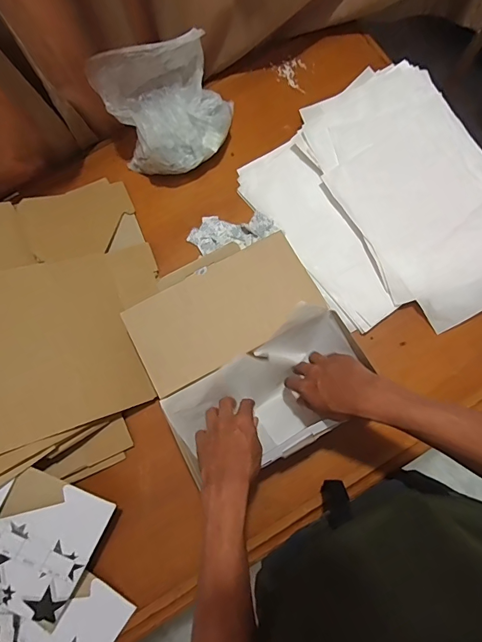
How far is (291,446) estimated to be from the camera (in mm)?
546

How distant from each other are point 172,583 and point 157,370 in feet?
1.182

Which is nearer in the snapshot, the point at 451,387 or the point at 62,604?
the point at 62,604

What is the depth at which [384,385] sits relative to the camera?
18.17 inches

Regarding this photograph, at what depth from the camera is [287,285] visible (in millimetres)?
622

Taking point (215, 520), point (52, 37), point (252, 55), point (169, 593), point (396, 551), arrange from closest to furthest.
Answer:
point (396, 551) < point (215, 520) < point (52, 37) < point (169, 593) < point (252, 55)

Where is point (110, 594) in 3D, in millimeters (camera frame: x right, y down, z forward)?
(-201, 422, 619)

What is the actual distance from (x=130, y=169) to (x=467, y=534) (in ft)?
2.449

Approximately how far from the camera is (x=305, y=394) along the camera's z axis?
527 mm

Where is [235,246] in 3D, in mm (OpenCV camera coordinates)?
(-8, -116, 619)

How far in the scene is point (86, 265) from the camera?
68.9 centimetres

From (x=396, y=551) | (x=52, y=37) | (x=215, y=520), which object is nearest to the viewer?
(x=396, y=551)

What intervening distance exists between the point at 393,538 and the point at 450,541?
61 mm

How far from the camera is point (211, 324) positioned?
2.038ft

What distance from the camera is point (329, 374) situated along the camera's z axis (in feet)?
1.647

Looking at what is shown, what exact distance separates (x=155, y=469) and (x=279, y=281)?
1.242 feet

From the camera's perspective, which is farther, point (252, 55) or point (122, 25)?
point (252, 55)

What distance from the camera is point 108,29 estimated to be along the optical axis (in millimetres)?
600

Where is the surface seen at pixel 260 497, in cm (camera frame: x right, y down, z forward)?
(3.0, 27.8, 63.4)

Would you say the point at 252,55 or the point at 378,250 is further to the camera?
the point at 252,55

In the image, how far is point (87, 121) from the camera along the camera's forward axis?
2.439ft

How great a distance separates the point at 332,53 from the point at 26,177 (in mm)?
637

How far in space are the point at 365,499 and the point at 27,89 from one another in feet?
2.330
